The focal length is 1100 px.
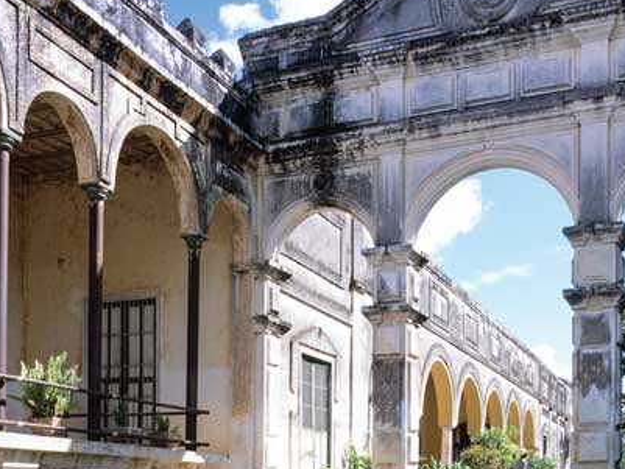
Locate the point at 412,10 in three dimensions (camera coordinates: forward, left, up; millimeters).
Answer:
(15062, -1369, 3082)

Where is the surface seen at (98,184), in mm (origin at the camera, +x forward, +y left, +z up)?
(12091, 2351, 550)

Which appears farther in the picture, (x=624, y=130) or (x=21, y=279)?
(x=21, y=279)

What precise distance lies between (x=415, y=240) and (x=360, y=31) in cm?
312

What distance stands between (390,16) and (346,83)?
1.11 meters

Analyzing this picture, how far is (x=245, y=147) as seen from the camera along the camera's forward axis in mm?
15346

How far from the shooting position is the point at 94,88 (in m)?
12.1

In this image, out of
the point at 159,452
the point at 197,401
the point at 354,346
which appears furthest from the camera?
the point at 354,346

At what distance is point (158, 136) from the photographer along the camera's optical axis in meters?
13.5

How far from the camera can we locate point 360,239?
20305 mm

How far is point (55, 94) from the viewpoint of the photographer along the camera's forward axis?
37.4 ft

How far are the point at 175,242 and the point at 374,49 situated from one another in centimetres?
396

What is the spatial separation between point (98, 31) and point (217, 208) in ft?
13.3

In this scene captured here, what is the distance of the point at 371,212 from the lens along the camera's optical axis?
1488 cm

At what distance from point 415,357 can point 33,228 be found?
609 centimetres

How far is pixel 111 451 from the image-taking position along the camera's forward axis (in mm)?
11307

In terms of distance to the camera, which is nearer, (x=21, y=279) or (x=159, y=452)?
(x=159, y=452)

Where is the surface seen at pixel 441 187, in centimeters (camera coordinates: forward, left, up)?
(1459, -172, 62)

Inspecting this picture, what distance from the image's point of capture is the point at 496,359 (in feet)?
99.9

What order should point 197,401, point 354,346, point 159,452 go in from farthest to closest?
point 354,346 > point 197,401 > point 159,452

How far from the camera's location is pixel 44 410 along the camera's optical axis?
35.7 feet

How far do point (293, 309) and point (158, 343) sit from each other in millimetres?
2194
